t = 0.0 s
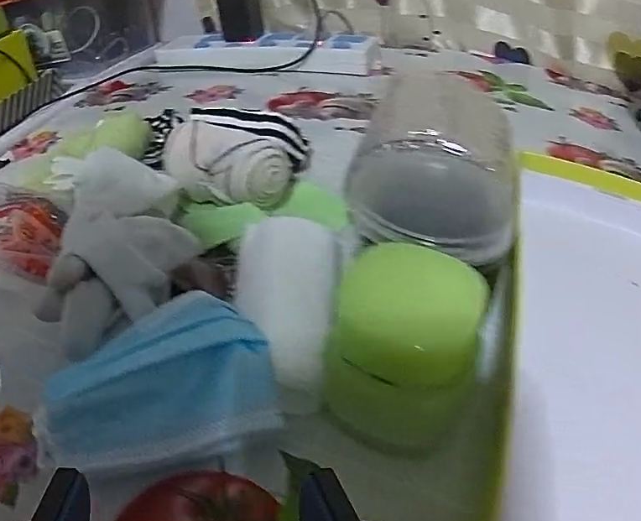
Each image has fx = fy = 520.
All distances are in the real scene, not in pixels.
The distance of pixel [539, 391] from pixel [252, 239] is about 6 inches.
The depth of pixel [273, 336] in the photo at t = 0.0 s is 8 inches.
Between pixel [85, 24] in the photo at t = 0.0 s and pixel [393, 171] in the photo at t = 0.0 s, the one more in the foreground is pixel [393, 171] in the photo at t = 0.0 s.
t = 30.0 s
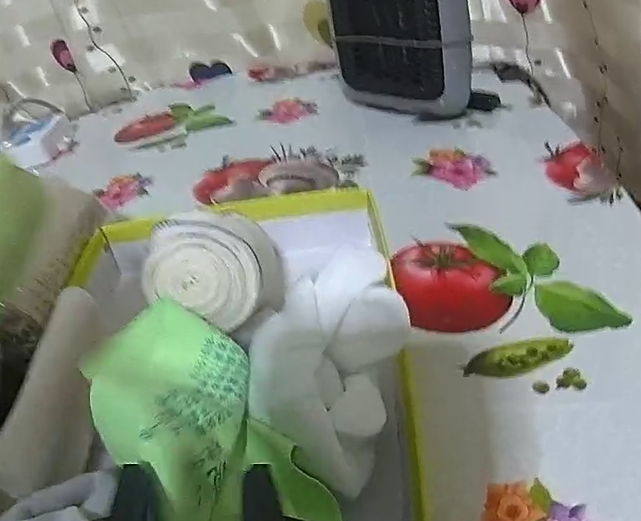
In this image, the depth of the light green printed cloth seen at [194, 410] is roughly 5 inches.
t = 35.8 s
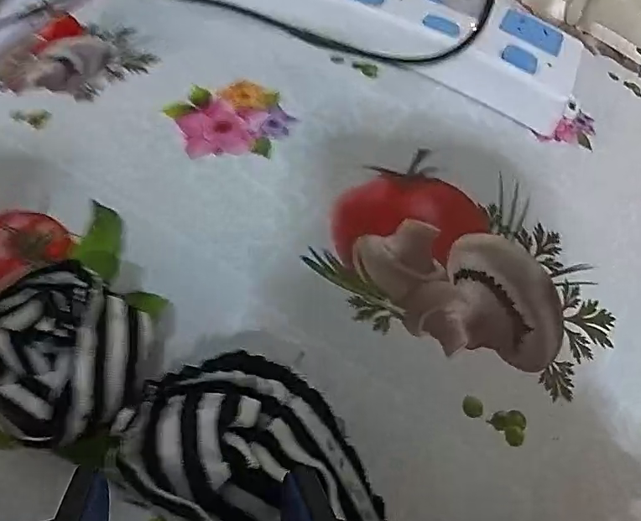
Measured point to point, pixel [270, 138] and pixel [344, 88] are 2 inches apart.
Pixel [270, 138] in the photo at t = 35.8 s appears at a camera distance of 9 inches.
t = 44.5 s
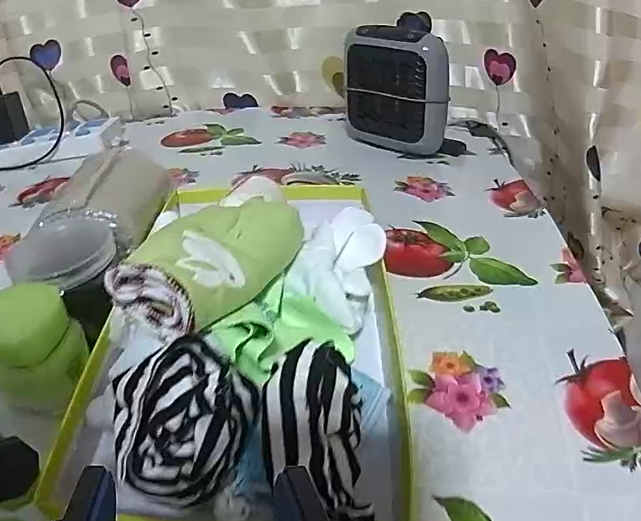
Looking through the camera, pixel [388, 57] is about 20 inches away.
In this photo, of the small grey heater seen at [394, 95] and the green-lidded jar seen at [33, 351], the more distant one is the small grey heater.
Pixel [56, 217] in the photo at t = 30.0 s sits 10 inches from the camera.
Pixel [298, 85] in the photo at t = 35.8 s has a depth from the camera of 10 inches.
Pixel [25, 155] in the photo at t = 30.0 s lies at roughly 18 inches from the camera.
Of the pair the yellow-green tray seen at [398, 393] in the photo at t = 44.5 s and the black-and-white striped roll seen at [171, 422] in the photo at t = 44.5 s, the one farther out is the yellow-green tray.
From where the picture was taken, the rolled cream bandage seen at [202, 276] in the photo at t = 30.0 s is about 7 inches away.
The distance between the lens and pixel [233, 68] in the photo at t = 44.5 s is 26 inches.
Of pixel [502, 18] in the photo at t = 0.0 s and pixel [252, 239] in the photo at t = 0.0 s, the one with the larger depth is pixel [502, 18] in the photo at t = 0.0 s.
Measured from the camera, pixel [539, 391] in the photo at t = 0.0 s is 8 inches away.
